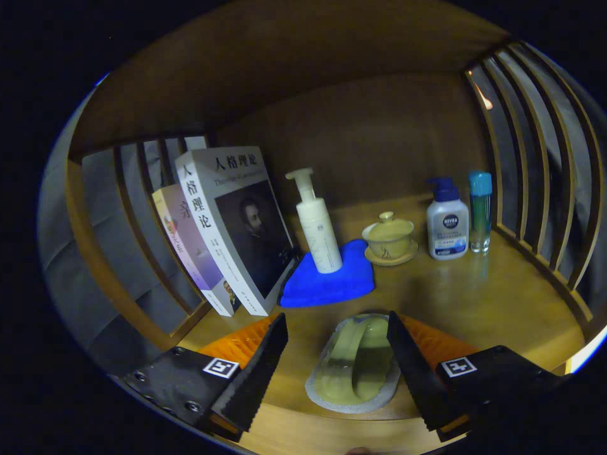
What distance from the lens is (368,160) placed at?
32.8 cm

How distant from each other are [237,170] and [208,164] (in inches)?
2.29

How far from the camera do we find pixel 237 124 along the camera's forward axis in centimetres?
38.2

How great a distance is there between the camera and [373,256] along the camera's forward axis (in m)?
0.307

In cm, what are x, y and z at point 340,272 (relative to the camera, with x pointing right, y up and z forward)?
(5.2, -7.5, 29.0)

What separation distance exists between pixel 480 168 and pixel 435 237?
18.4cm

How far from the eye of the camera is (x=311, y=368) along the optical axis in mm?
164

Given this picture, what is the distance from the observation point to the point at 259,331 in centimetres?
11.4

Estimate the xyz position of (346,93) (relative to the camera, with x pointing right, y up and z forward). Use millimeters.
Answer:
(61, 274, 289)

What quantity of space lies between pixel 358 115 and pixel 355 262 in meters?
0.286

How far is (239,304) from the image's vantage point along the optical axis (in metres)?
0.310

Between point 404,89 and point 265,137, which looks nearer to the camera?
point 404,89

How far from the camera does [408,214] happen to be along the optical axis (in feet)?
1.106

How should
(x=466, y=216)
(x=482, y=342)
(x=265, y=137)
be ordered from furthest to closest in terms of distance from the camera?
(x=265, y=137), (x=466, y=216), (x=482, y=342)

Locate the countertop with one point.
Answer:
(487,303)

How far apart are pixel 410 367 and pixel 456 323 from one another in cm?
13.5

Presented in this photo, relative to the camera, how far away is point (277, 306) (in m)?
0.285

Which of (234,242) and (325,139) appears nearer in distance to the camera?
(234,242)
